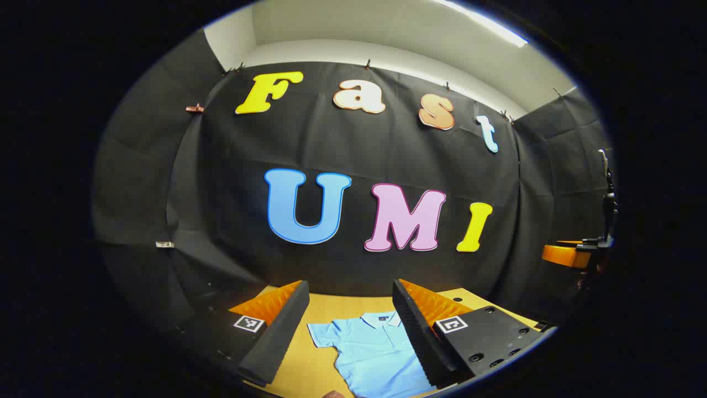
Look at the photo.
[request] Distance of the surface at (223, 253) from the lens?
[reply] 62.5 cm.
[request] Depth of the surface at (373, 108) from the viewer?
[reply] 71.3 cm.
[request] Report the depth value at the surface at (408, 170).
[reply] 70.8 cm.
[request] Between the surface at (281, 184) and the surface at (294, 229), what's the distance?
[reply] 20.4 cm.
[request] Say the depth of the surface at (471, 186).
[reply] 73.2 cm.
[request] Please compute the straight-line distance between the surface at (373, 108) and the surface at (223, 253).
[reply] 103.5 cm.
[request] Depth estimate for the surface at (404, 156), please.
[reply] 71.1 cm.
